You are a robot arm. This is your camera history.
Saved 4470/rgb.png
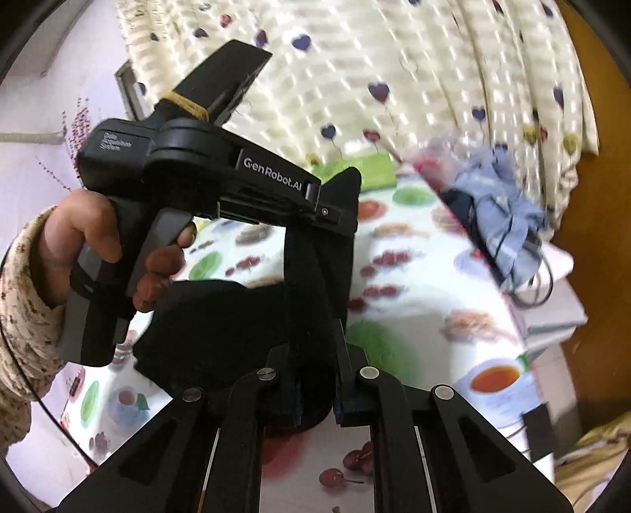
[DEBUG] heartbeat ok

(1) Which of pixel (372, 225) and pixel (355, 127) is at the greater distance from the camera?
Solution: pixel (355, 127)
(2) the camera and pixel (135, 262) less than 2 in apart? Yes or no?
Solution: No.
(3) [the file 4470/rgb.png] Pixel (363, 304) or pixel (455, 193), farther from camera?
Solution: pixel (455, 193)
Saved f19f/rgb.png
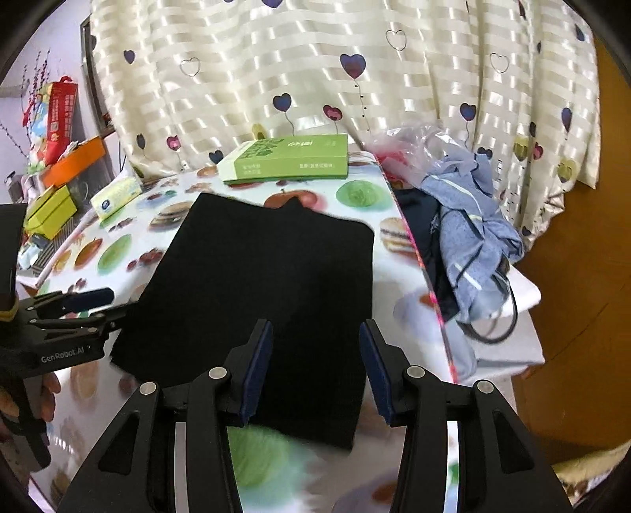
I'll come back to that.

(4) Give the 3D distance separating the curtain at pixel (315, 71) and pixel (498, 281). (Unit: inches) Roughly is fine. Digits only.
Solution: 22
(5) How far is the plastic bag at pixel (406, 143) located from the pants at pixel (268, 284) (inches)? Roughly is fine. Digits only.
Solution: 18
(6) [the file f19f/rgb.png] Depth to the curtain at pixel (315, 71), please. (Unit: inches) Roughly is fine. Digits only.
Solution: 15
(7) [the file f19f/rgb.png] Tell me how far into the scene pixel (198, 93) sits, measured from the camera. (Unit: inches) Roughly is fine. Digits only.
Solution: 16
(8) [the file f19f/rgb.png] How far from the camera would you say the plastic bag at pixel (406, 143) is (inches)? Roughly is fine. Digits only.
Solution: 18
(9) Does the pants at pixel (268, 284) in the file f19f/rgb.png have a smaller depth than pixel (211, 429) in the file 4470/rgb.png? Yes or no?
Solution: No.
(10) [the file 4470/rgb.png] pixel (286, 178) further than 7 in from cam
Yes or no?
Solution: No.
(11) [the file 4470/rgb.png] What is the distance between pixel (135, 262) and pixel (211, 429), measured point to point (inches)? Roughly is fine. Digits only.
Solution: 3
